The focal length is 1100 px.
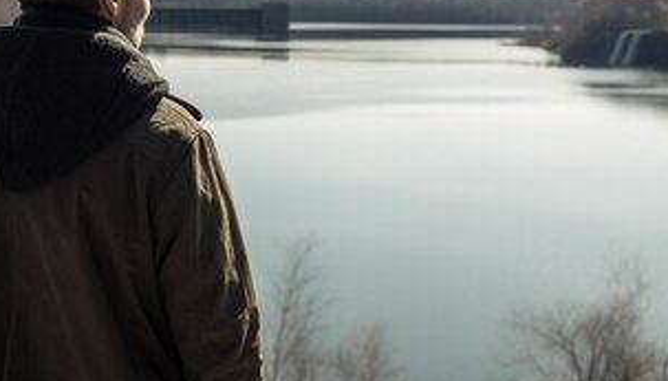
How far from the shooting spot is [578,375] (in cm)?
1551

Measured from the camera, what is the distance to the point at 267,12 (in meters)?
77.7

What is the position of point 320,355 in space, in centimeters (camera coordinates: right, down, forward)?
(-20, 242, 1620)

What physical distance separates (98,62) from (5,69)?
121 mm

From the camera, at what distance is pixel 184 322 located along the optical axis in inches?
54.6

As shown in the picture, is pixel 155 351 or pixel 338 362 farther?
pixel 338 362

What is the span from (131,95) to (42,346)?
0.34 metres

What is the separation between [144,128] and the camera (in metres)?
1.35

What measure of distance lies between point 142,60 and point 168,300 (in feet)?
1.03

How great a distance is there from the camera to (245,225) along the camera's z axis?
23360 mm

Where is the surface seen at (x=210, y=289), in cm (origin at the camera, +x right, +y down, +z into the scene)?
(-15, 12, 138)

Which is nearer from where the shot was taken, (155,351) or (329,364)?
(155,351)

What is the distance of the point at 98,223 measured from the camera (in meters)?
1.36

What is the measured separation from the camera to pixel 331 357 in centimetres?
1610

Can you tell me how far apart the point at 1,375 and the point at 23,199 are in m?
0.25

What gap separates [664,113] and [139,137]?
47357 mm

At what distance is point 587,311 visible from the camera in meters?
17.7

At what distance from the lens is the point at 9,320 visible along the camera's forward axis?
1.43 meters

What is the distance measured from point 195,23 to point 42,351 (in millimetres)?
68011

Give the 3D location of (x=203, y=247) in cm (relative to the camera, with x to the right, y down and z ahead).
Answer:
(-16, 7, 137)
